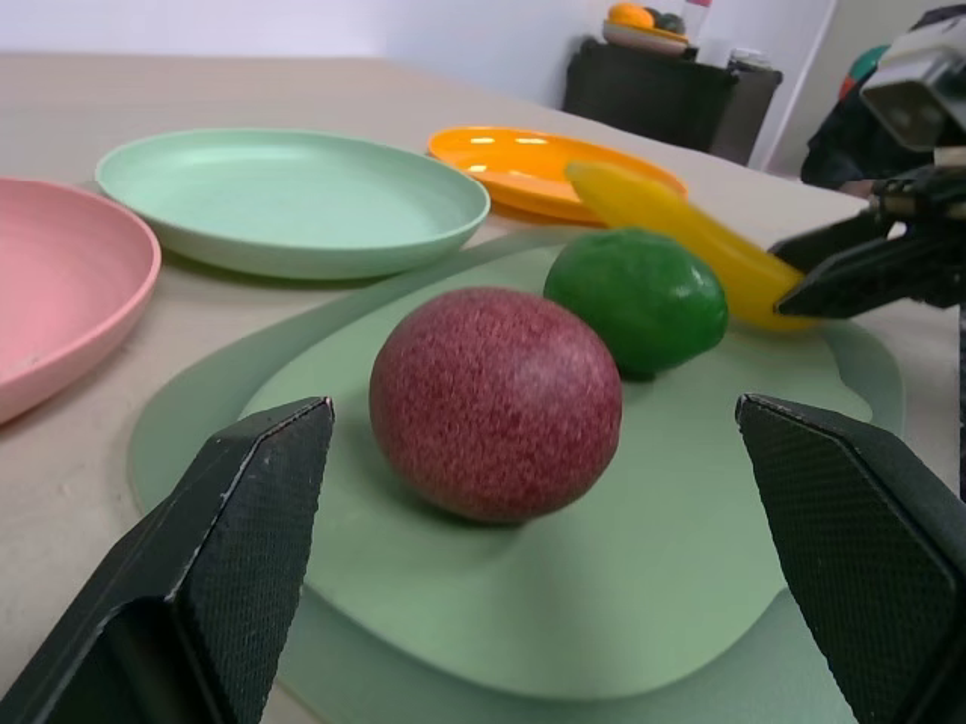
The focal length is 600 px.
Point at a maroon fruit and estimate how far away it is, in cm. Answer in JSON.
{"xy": [494, 388], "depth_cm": 12.5}
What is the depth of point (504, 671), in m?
0.121
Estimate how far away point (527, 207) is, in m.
0.372
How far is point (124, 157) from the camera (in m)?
0.283
